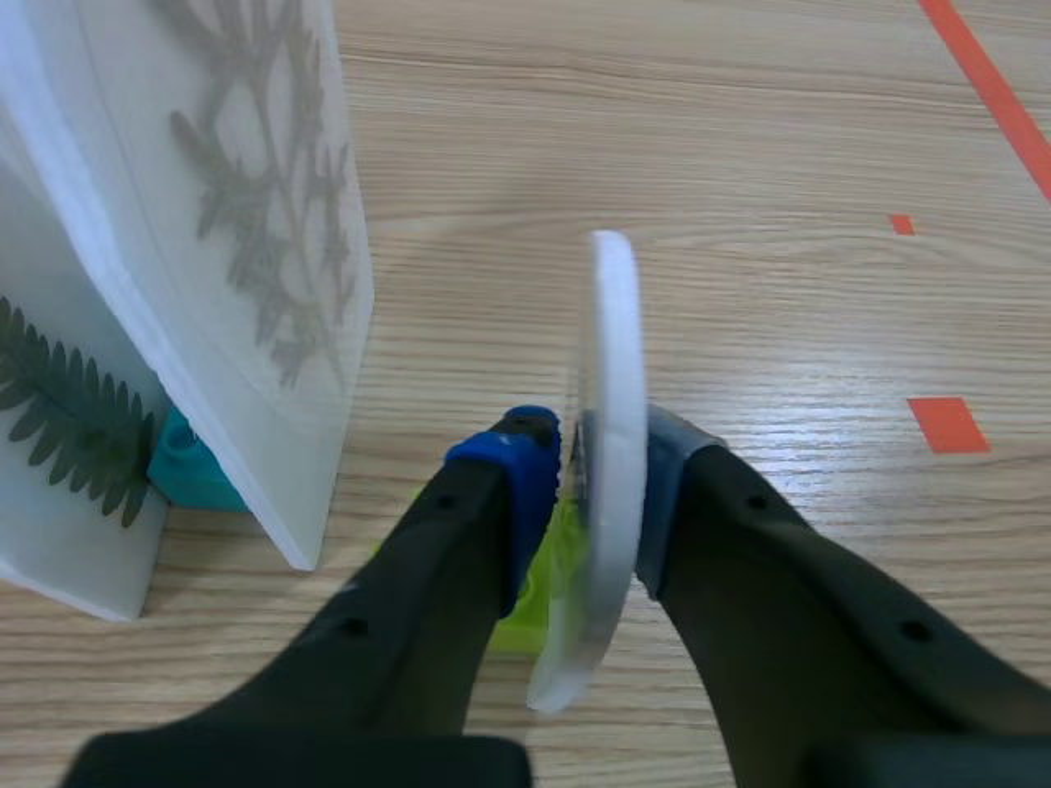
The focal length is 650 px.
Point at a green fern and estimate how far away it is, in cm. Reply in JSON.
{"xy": [86, 419], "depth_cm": 12.0}
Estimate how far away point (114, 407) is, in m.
0.128
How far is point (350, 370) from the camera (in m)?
0.173
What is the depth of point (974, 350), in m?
0.216
